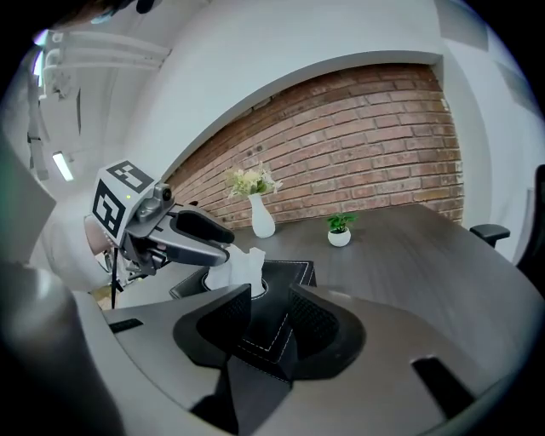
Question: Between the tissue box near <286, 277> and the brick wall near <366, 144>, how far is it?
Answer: roughly 0.647 metres

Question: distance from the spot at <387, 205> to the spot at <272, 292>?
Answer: roughly 0.665 metres

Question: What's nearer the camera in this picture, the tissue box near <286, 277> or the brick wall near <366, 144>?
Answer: the tissue box

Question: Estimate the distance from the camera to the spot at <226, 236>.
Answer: roughly 0.205 metres

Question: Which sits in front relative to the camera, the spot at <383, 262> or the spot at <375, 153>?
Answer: the spot at <383, 262>

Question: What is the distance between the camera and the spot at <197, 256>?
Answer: roughly 0.146 metres

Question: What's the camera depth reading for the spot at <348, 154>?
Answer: roughly 0.490 metres

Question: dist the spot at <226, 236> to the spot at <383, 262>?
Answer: roughly 0.322 metres

